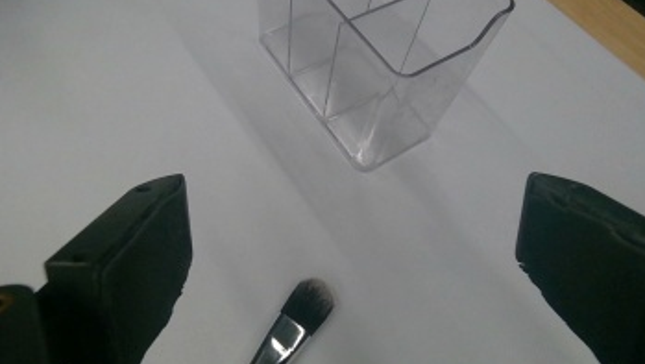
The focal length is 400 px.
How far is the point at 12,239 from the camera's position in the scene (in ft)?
0.67

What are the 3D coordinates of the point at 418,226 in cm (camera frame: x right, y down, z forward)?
(5.5, 2.5, 23.3)

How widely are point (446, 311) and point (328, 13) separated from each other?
6.37 inches

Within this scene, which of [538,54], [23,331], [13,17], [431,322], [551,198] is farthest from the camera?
[538,54]

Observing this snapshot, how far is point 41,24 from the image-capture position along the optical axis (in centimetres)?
26.5

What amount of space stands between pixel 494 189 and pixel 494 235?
0.03 metres

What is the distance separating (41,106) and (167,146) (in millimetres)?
82

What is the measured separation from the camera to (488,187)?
24.9 centimetres

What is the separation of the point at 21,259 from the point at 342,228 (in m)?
0.17

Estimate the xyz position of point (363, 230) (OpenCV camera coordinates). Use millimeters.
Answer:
(23, 27, 228)

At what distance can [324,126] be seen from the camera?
25.4cm

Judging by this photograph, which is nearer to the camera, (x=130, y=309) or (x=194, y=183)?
(x=130, y=309)

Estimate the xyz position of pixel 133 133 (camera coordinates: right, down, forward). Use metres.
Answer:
(-0.113, -0.029, 0.237)

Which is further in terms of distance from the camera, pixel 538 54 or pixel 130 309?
pixel 538 54

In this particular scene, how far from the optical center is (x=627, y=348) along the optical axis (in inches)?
2.64

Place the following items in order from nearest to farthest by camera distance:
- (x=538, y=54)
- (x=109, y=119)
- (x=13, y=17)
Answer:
(x=109, y=119) < (x=13, y=17) < (x=538, y=54)

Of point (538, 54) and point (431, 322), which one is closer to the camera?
point (431, 322)

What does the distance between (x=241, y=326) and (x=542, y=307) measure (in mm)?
160

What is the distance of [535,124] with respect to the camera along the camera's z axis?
0.899 feet

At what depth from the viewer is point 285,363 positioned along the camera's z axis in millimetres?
192

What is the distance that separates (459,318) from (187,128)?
0.19 metres

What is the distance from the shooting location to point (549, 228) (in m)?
0.08

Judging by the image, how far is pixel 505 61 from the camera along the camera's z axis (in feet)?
0.97
